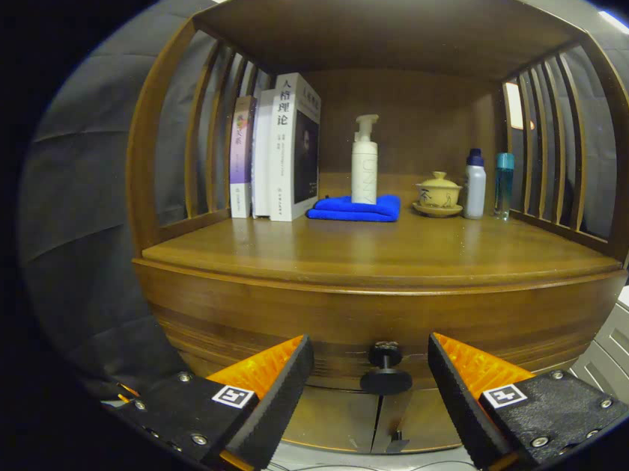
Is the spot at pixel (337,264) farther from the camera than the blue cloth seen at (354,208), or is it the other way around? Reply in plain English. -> That would be the blue cloth seen at (354,208).
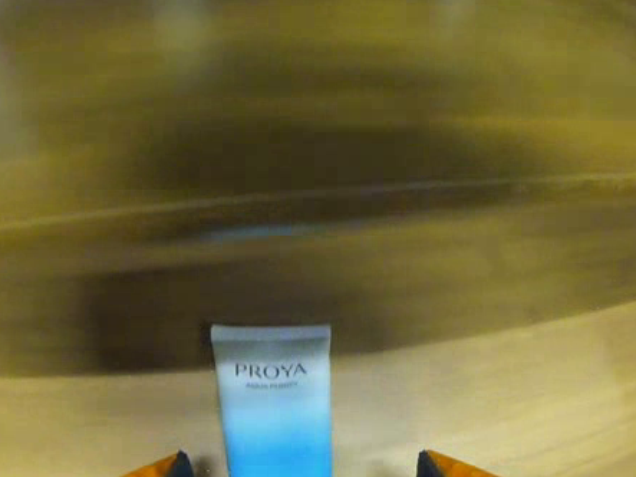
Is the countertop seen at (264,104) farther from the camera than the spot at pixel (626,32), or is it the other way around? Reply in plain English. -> That would be the spot at pixel (626,32).
